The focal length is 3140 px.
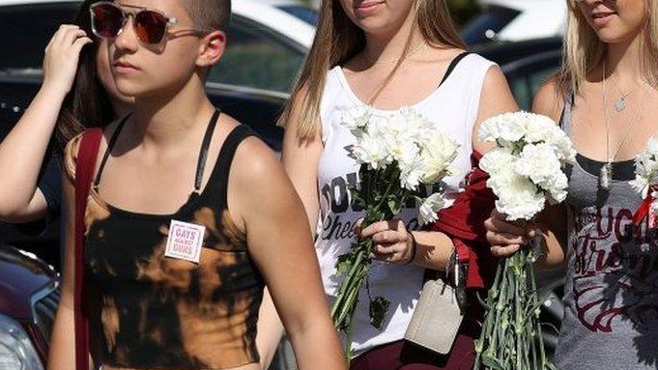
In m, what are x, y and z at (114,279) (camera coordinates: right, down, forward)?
(-0.42, 0.19, 6.19)

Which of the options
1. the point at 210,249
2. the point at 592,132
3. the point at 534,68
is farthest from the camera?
the point at 534,68

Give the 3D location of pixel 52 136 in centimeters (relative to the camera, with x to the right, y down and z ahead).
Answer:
(-65, -11, 734)

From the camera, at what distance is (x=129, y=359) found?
6.21 m

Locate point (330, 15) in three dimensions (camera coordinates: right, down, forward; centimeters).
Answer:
(1, -47, 868)

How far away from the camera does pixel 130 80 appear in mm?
6152

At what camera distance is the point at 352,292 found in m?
7.64

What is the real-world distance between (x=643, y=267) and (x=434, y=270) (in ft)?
2.35

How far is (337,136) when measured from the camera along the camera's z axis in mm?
8171

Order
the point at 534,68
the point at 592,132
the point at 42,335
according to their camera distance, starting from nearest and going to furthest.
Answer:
the point at 592,132 → the point at 42,335 → the point at 534,68

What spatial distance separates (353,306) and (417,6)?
119cm

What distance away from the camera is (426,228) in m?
7.99

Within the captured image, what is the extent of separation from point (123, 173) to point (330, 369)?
0.62 meters

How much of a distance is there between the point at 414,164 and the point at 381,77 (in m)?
1.05

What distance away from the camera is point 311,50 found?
8670 millimetres

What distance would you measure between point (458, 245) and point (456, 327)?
22 centimetres

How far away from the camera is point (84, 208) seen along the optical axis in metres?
6.38

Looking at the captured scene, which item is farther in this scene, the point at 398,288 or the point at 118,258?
the point at 398,288

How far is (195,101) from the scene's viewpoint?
630 cm

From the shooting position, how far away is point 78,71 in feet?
25.3

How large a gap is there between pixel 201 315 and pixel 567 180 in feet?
5.00

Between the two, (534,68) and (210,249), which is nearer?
(210,249)

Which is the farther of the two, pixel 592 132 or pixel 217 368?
pixel 592 132
